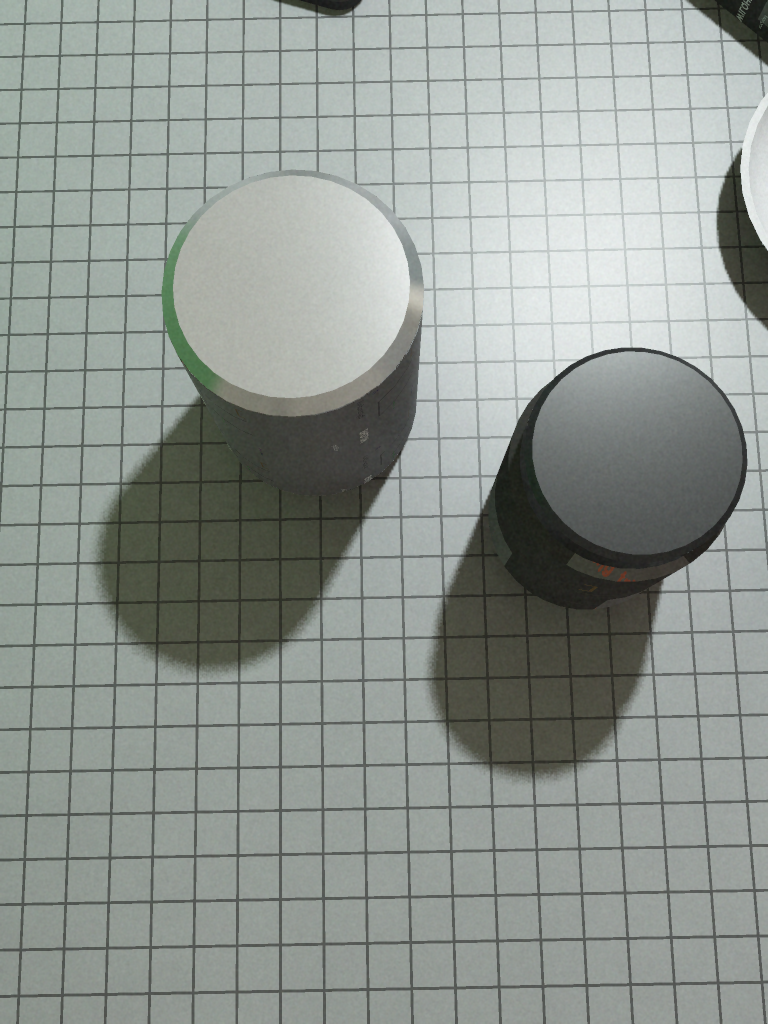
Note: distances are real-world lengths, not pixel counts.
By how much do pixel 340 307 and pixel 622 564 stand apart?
107 mm

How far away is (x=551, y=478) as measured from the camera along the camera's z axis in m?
0.311

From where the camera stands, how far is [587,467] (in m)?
0.311

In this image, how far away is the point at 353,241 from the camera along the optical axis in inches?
12.27

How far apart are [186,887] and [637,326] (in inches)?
10.29

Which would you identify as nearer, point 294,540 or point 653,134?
point 294,540

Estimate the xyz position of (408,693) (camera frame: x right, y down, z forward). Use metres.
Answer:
(0.009, 0.064, 0.395)

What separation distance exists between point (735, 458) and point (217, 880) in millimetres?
222

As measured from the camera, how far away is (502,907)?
0.380m

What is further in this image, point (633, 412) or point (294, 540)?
point (294, 540)

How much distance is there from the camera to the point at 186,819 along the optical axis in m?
0.387

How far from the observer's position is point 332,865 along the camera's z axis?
15.10 inches

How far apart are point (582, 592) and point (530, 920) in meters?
0.117

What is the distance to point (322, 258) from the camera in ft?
1.020

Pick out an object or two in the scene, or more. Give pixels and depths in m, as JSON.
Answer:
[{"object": "jar", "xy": [616, 478], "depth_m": 0.311}]

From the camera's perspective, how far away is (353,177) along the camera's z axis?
435 millimetres

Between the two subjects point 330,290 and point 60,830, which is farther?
point 60,830

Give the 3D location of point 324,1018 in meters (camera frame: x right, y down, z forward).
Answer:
(-0.020, 0.170, 0.374)
